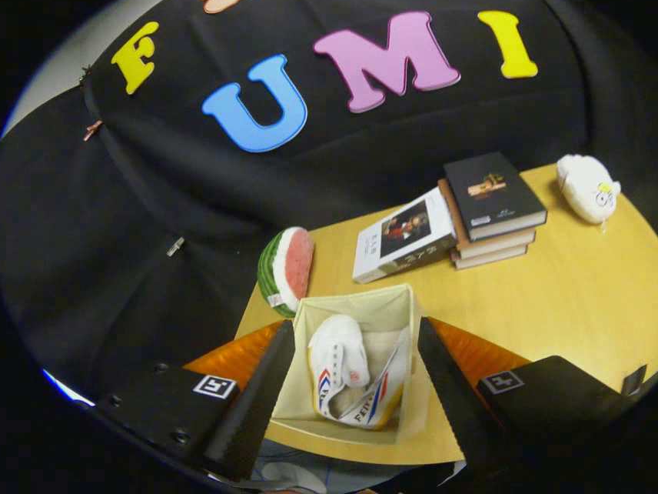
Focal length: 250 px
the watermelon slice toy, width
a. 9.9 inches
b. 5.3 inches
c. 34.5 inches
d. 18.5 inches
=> b. 5.3 inches
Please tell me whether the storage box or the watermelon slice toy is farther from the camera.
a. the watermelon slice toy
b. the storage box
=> a. the watermelon slice toy
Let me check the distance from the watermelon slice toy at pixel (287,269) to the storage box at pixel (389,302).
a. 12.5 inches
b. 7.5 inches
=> a. 12.5 inches
